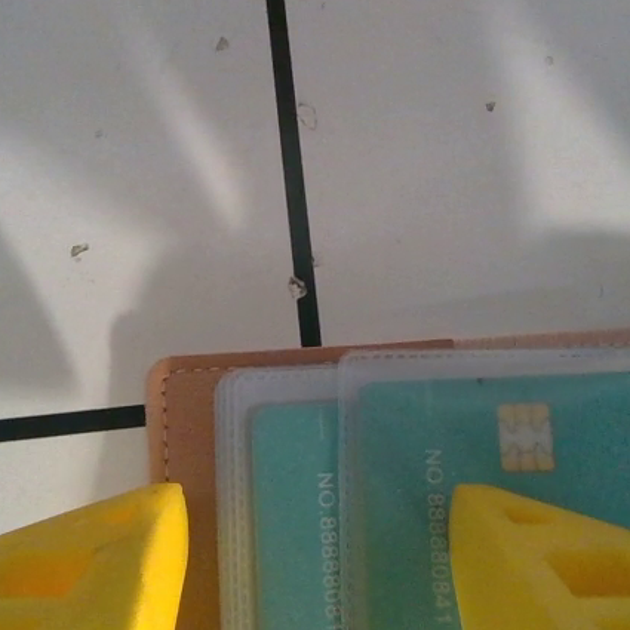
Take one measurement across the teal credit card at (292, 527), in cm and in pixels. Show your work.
Physical size ≈ 1.3 cm
Edge pixels: (254, 528), (337, 527)
Size in the image = √((337 − 254)² + (528 − 527)²) = 83 px
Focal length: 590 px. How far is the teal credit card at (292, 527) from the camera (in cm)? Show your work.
Distance from the camera = focal length × physical size ÷ size in the image = 590 × 1.3 ÷ 83 = 9.2 cm
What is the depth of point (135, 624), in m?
0.070
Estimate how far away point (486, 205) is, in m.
0.122
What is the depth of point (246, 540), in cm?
9.3
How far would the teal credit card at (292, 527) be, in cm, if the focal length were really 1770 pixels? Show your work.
Distance from the camera = focal length × physical size ÷ size in the image = 1770 × 1.3 ÷ 83 = 27.7 cm
